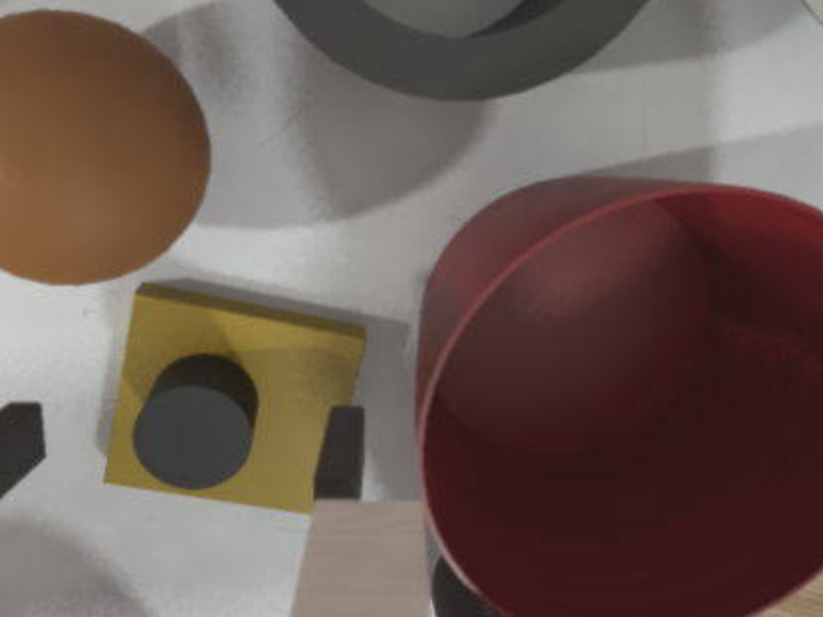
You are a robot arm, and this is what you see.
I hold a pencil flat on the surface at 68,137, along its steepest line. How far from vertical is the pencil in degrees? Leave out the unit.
67
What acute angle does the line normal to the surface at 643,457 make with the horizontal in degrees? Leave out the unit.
10
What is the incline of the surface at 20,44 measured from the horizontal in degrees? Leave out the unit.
50
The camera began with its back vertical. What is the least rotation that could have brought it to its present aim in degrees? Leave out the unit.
67
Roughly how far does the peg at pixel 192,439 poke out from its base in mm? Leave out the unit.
22
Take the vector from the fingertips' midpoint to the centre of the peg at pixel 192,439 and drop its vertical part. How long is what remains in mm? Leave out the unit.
27
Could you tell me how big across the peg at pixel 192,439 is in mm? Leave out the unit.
34
